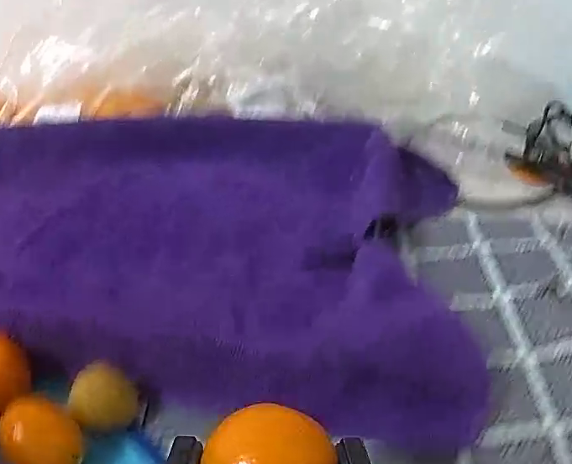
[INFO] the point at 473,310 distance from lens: 9 inches
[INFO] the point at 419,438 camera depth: 7 inches
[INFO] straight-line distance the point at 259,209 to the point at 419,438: 7 inches
